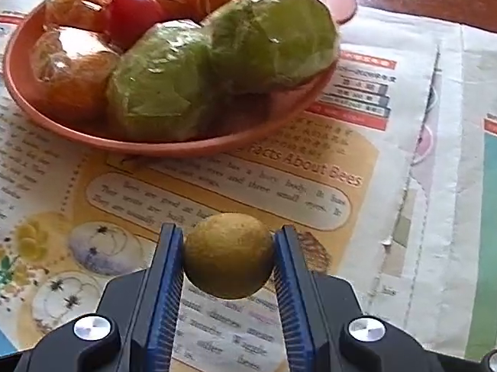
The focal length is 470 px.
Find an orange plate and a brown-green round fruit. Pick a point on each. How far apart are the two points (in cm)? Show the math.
Orange plate: at (281, 106), depth ≈ 18.1 cm
Brown-green round fruit: at (226, 250), depth ≈ 11.5 cm
Gap in the image plane ≈ 4.4 cm
Depth gap = 18.1 - 11.5 = 6.6 cm
Distance = √(gap in the image plane² + depth gap²) = √(4.4² + 6.6²) = 7.9 cm
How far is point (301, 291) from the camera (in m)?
0.090
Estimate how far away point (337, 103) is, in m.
0.207
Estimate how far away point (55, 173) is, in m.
0.191
